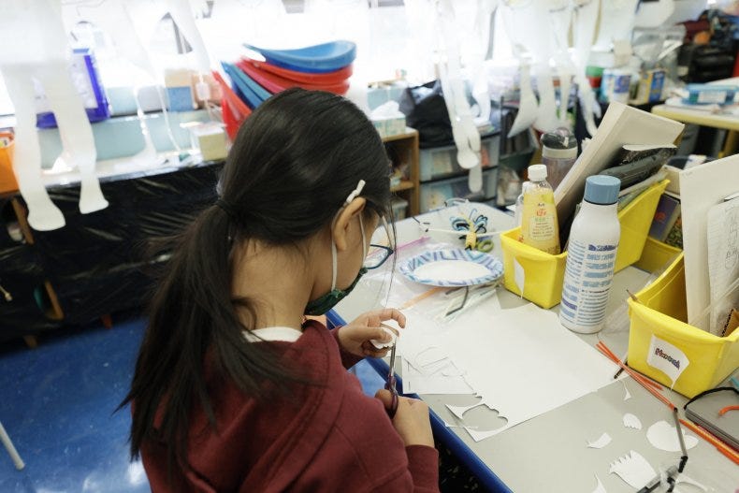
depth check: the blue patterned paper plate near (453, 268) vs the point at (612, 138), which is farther blue patterned paper plate near (453, 268)
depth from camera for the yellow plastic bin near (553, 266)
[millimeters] 1008
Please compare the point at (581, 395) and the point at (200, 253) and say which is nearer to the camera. point at (200, 253)
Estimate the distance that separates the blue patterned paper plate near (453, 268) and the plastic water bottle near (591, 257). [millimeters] 311
